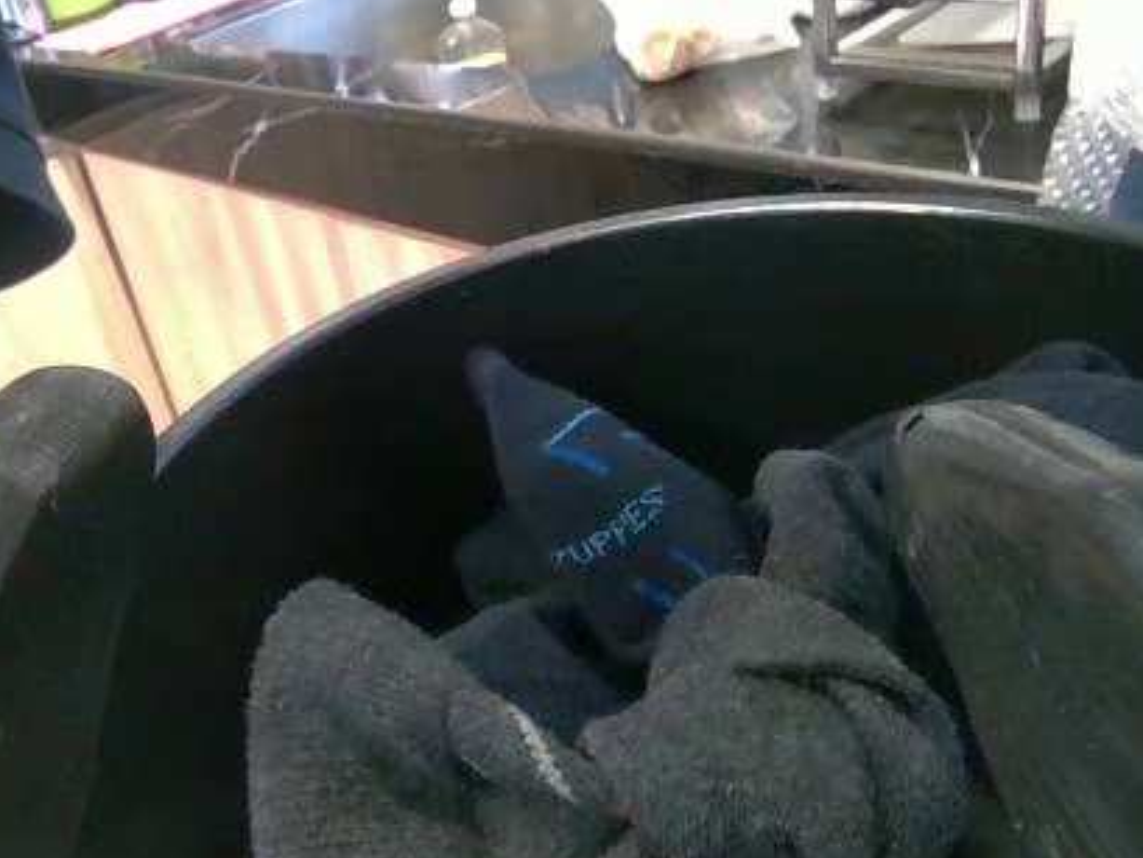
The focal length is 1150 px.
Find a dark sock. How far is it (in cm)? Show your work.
Position in the image: (630, 526)
Edge pixels: (525, 527), (649, 441)
Size in the image = sqrt((649 - 525)**2 + (527 - 441)**2) = 151 px
Real size ~ 3.8 cm
Depth = focal length * real size / size in the image = 1150 * 3.8 / 151 = 28.9 cm
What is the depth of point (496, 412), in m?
0.314
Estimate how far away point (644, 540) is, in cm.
26.1
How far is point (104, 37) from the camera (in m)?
1.350
